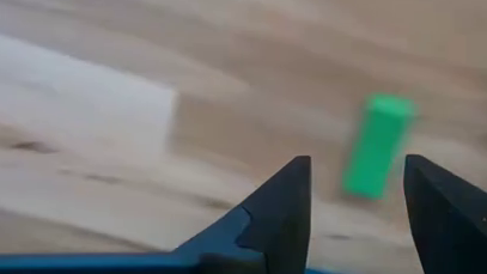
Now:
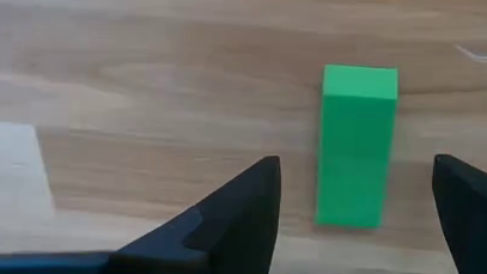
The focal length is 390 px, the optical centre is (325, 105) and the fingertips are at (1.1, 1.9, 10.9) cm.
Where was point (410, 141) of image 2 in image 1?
[409, 146]
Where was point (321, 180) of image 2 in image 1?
[350, 163]
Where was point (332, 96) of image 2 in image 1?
[368, 110]
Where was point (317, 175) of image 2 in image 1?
[348, 160]
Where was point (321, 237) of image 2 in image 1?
[342, 206]
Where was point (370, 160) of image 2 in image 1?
[385, 152]
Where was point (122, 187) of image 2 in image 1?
[224, 145]
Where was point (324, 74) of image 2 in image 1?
[369, 96]
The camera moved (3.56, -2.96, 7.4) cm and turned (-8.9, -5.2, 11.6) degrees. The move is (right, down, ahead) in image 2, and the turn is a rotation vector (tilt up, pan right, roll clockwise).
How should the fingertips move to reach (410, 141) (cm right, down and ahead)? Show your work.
Same point in image 1: (409, 146)
Lens distortion: small
Corrected for the turn = (409, 146) rotated by (8.9, 5.2, -11.6) degrees = (447, 64)
Shift in y = 64 - 141 = -77 px
Pixels from centre = 64 - 105 = -41 px
Depth = (focal length * move down - pixels from centre * move ahead) / shift = (390 * (-2.96) - (-41) * 7.4) / (-77) = (-1154.4 - (-303.4)) / (-77) = -851 / (-77) = 11.1 cm
Right of the camera = (x - centre x) * depth / focal length = (410 - 325) * 11.1 / 390 = 2.4 cm
Down from the camera = (y - centre y) * depth / focal length = (141 - 105) * 11.1 / 390 = 1.0 cm
Offset = (right, down, depth) - fingertips = (2.4, 1.0, 11.1) - (1.1, 1.9, 10.9) = (1.3, -0.9, 0.2) cm
Between the fingers? yes
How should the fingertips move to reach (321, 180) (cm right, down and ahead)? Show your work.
Same point in image 1: (350, 163)
Lens distortion: small
Corrected for the turn = (350, 163) rotated by (8.9, 5.2, -11.6) degrees = (390, 93)
Shift in y = 93 - 180 = -87 px
Pixels from centre = 93 - 105 = -12 px
Depth = (focal length * move down - pixels from centre * move ahead) / shift = (390 * (-2.96) - (-12) * 7.4) / (-87) = (-1154.4 - (-88.8)) / (-87) = -1065.6 / (-87) = 12.2 cm
Right of the camera = (x - centre x) * depth / focal length = (321 - 325) * 12.2 / 390 = -0.1 cm
Down from the camera = (y - centre y) * depth / focal length = (180 - 105) * 12.2 / 390 = 2.3 cm
Offset = (right, down, depth) - fingertips = (-0.1, 2.3, 12.2) - (1.1, 1.9, 10.9) = (-1.2, 0.4, 1.3) cm
Between the fingers? maybe
